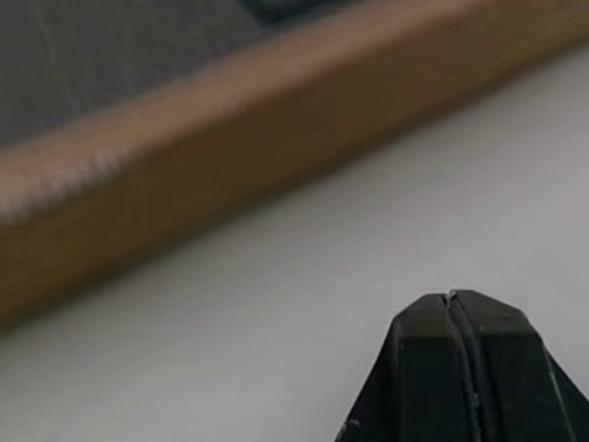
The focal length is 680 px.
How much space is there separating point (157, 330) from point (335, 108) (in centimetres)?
4.9

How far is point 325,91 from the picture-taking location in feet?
0.38

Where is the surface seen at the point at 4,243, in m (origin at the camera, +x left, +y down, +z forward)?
(0.042, 0.003, 0.105)

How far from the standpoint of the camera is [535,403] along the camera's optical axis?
0.06 m

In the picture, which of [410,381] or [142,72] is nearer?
[410,381]

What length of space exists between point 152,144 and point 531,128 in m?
0.07

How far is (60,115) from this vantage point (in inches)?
4.67

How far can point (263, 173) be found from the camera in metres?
0.12

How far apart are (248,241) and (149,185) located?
2.1 centimetres

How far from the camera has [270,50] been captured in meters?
0.12

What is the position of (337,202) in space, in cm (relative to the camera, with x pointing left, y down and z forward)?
(-0.8, -0.3, 12.7)

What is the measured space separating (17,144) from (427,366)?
0.08 metres

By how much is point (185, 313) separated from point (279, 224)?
0.02 metres

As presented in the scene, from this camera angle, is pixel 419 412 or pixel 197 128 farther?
pixel 197 128

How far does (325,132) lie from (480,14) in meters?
0.04

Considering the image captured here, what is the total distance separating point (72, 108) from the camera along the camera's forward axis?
4.70 inches

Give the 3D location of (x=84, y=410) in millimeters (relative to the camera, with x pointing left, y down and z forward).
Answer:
(32, 30, 109)

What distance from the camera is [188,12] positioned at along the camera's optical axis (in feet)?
0.43

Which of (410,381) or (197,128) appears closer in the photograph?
(410,381)

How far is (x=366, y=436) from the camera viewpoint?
0.219 feet

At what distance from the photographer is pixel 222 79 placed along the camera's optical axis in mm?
112
